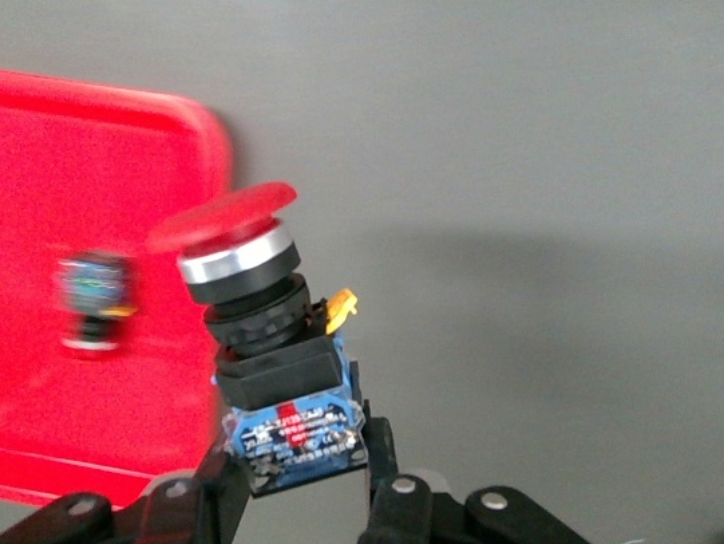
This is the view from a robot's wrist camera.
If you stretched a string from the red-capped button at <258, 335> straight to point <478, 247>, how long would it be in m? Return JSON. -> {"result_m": 0.244}
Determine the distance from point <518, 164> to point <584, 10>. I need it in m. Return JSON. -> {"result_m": 0.093}
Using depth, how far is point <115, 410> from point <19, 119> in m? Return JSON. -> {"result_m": 0.224}
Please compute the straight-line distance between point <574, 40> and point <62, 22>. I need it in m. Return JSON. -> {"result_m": 0.317}
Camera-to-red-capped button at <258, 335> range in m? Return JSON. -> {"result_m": 0.128}
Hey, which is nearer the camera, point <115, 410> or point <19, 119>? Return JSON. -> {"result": "point <19, 119>"}
